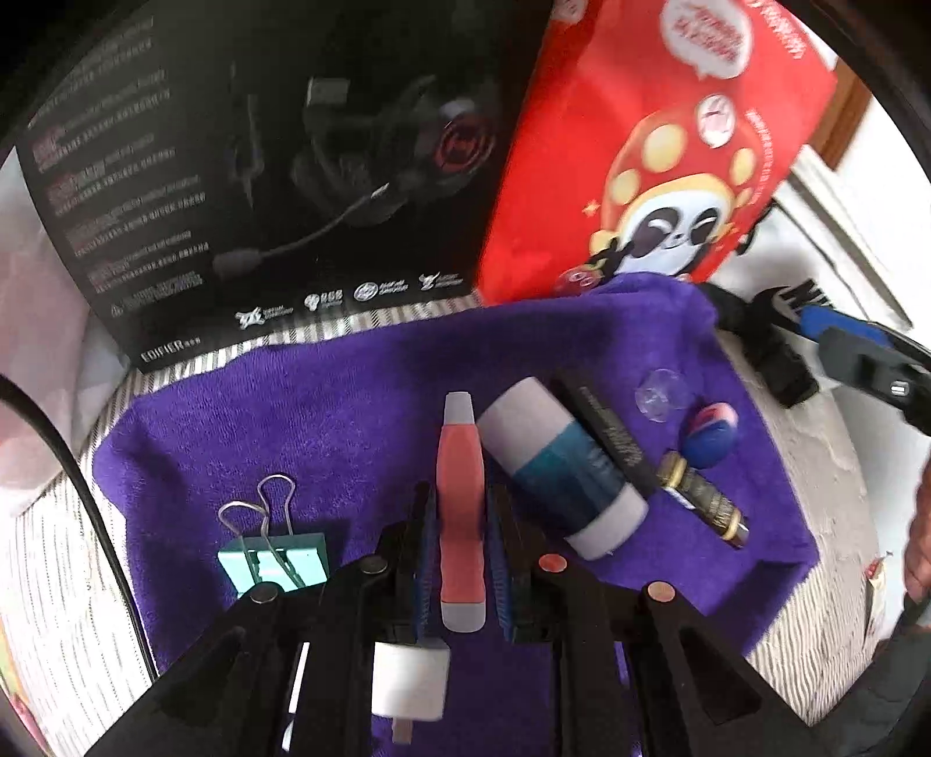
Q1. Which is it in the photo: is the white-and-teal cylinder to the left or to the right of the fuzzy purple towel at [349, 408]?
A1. right

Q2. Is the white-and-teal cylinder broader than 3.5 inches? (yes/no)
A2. No.

